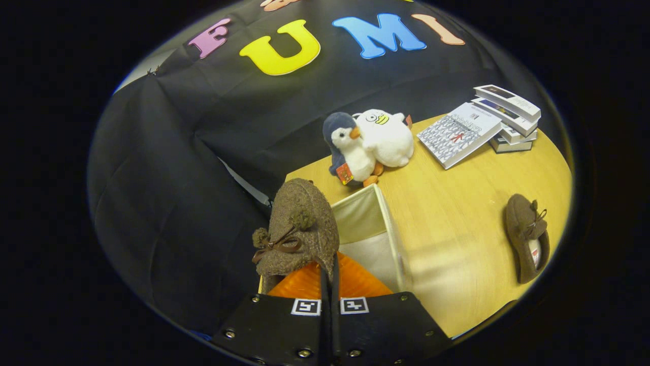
What's the camera's distance to the white plush at pixel (387, 137)? In cm, please. A rough figure will do. About 39 centimeters
What's the camera's distance to the grey-and-white penguin at pixel (348, 147)? In cm, please. A rough figure will do. About 40 centimeters
What's the camera's distance to the table at pixel (456, 229)? In cm, please. A rough figure will do. About 27 centimeters
What's the camera's distance to pixel (443, 150)? In cm, please. A rough figure will do. About 36 centimeters
What's the camera's distance to pixel (270, 168)? In cm, please. A rough figure will do. About 88 centimeters
